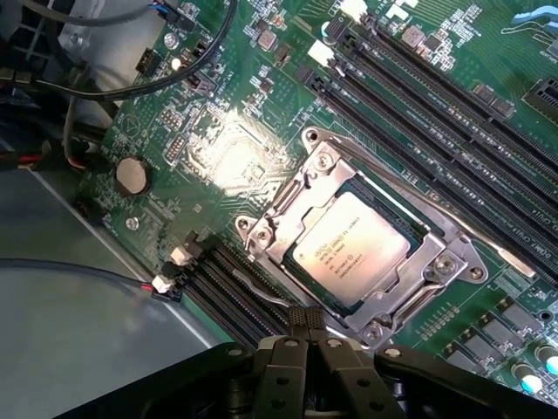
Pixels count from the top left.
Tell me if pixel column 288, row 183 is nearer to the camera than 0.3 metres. yes
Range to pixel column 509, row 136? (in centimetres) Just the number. 13.2
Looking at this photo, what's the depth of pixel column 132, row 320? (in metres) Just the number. 0.168
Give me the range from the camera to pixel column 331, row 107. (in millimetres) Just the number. 152
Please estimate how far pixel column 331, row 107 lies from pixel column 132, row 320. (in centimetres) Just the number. 13.9
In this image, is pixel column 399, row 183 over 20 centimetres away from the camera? no
